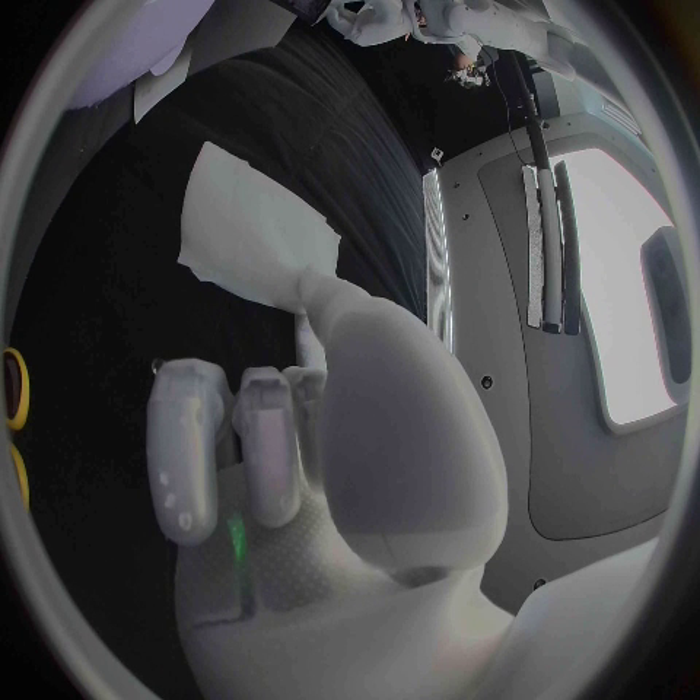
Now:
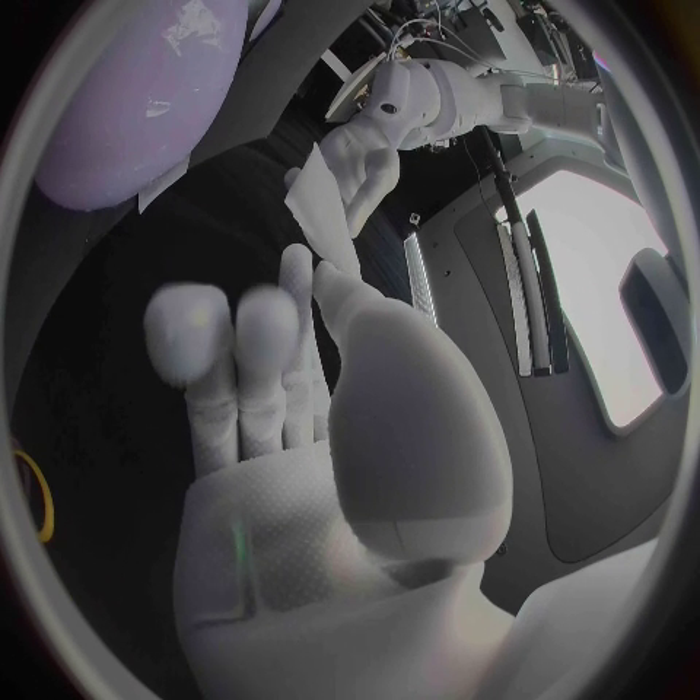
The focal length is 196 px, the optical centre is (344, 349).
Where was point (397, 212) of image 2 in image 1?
[419, 143]
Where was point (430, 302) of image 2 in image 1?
[445, 243]
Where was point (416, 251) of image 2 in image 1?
[435, 189]
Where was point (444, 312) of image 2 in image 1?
[457, 255]
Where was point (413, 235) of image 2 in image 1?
[434, 171]
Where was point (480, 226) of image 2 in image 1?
[506, 175]
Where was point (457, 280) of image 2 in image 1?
[475, 225]
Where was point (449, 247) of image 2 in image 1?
[471, 189]
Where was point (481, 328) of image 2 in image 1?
[494, 279]
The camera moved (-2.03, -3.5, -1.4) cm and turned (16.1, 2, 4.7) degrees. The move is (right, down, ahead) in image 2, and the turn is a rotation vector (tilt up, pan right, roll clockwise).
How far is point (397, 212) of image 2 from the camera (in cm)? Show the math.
In image 1: (419, 143)
Lens distortion: too large to triangulate
Estimated depth ≈ 277.3 cm
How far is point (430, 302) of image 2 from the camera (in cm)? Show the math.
In image 1: (445, 243)
Lens distortion: too large to triangulate
Estimated depth ≈ 214.0 cm
